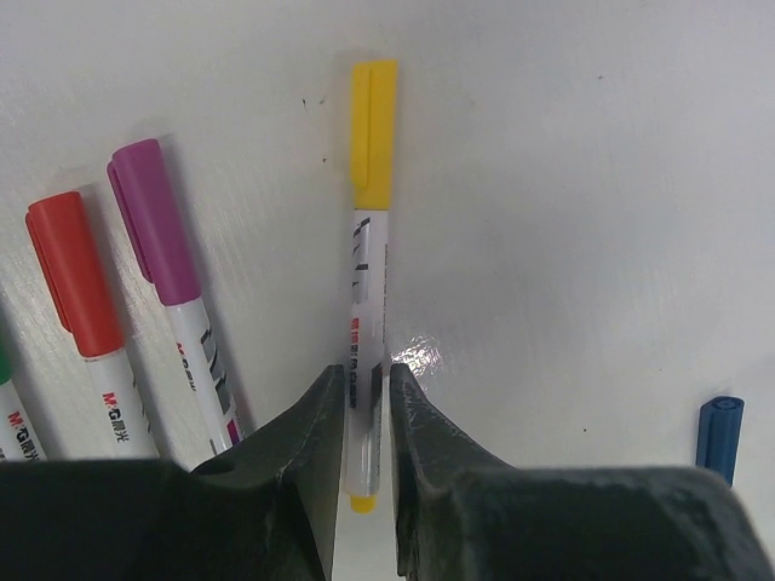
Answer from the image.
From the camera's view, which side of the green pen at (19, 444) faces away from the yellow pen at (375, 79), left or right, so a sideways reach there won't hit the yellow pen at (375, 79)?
Left.
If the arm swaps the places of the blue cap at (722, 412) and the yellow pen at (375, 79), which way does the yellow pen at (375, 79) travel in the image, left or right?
Right.
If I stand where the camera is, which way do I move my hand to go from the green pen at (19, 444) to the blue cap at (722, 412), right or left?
Right.
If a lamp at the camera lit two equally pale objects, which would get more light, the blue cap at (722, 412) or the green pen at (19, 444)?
The green pen.
